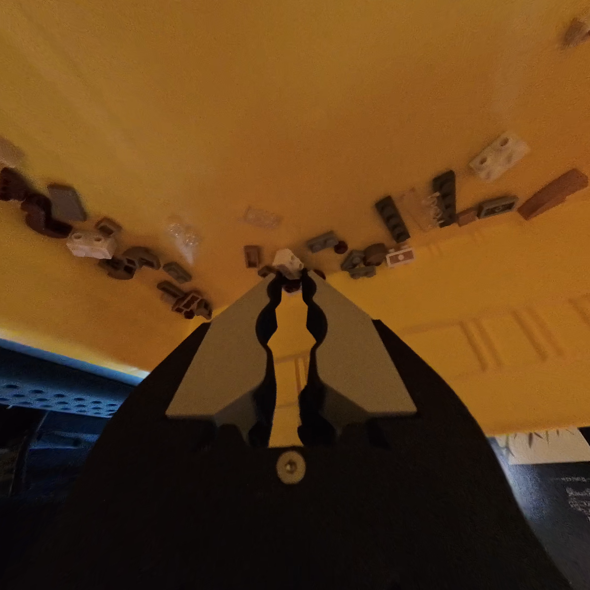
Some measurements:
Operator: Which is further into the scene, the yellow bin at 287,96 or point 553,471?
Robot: point 553,471
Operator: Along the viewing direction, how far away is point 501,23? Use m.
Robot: 0.074
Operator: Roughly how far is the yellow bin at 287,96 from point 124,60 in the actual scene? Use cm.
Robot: 5.0
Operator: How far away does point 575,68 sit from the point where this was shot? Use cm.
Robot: 8.4
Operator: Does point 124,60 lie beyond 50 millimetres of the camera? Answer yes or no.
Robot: yes
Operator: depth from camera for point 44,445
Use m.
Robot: 1.232
